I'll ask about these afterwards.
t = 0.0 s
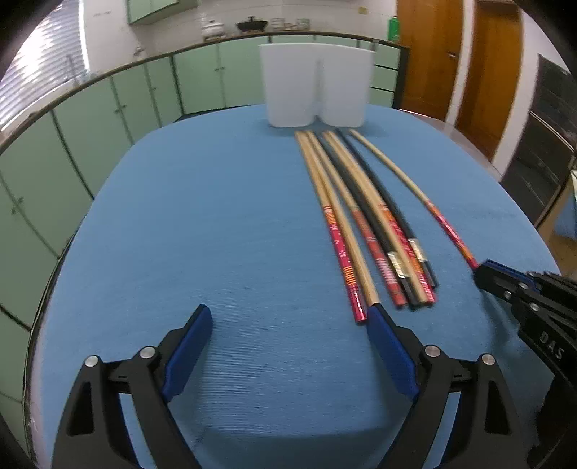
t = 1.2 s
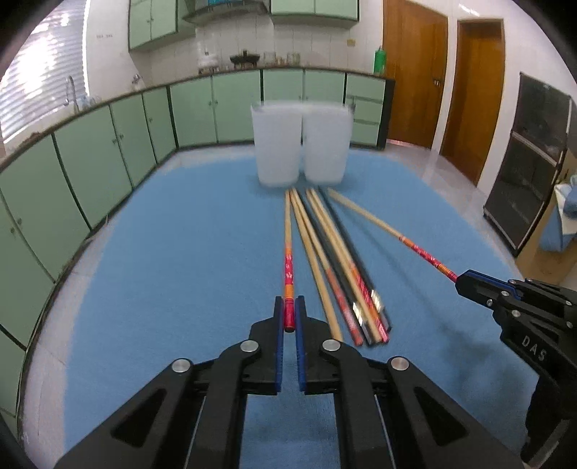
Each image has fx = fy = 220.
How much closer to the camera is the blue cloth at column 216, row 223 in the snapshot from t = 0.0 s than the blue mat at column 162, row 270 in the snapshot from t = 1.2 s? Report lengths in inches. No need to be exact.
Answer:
2 inches
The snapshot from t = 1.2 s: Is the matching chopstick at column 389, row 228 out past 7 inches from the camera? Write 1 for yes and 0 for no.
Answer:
1
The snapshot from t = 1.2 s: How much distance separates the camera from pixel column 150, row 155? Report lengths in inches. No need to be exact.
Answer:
around 59 inches
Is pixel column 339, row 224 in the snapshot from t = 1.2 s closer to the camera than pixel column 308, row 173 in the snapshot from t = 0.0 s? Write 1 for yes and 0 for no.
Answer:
0
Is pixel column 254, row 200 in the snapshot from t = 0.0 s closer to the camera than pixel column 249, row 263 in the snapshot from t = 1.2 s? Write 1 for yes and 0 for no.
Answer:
1
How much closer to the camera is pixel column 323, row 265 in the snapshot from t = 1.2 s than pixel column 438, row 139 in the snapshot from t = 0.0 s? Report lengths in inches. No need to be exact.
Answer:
3 inches
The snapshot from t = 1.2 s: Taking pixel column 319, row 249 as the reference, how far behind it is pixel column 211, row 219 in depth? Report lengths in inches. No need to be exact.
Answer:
around 2 inches
